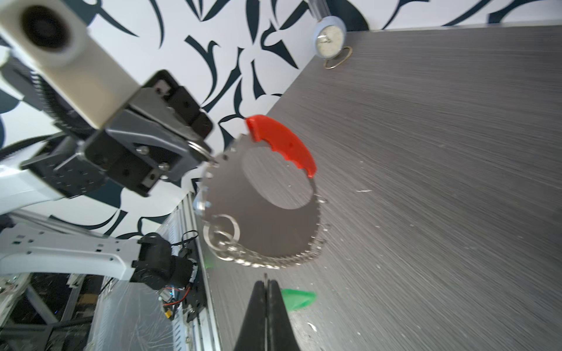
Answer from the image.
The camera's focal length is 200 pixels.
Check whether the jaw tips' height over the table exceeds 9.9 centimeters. yes
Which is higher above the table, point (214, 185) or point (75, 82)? point (75, 82)
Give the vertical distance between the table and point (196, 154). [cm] about 27.3 centimeters
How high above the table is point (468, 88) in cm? about 0.0 centimeters
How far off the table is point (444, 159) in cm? about 0.0 centimeters
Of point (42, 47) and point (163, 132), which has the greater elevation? point (42, 47)
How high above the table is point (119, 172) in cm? about 29.2 centimeters
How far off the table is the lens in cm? about 32.2 centimeters
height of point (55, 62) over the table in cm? about 35.4 centimeters
